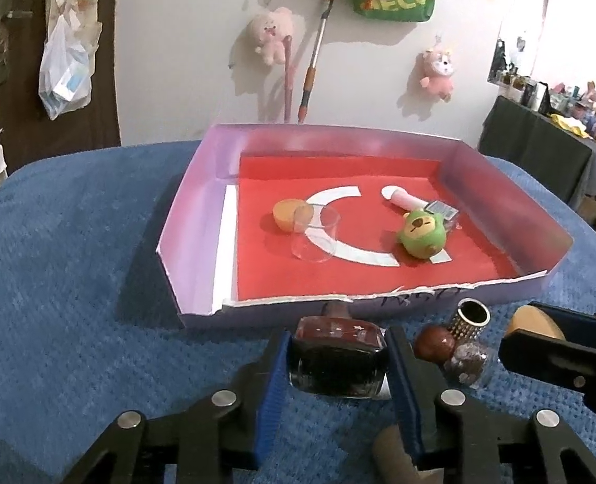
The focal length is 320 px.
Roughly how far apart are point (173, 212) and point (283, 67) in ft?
4.080

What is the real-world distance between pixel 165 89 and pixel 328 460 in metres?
1.448

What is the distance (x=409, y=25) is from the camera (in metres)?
1.113

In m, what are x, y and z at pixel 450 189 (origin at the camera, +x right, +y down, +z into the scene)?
(0.197, -0.070, 0.383)

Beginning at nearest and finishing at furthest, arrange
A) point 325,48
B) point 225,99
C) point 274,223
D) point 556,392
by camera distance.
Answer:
point 556,392, point 274,223, point 325,48, point 225,99

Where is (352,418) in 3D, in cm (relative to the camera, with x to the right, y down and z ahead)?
(2.8, 9.9, 16.1)

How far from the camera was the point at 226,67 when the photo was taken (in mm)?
1191

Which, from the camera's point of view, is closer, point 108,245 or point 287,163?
point 108,245

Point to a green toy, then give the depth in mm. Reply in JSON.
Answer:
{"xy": [421, 233], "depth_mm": 260}

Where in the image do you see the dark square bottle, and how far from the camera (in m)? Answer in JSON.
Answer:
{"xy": [336, 364], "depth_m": 0.107}

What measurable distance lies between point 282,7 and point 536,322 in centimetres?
134.7

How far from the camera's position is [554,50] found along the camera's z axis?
1140 mm

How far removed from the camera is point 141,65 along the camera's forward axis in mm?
1119

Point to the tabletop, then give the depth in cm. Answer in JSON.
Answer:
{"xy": [77, 286], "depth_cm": 22.3}

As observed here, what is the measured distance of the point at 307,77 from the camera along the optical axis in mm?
1132

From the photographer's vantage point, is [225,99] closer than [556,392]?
No

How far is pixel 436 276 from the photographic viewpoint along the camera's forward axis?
0.257 meters

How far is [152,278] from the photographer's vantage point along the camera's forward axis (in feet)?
0.783

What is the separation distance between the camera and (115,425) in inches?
2.57

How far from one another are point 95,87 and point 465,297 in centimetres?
135.5
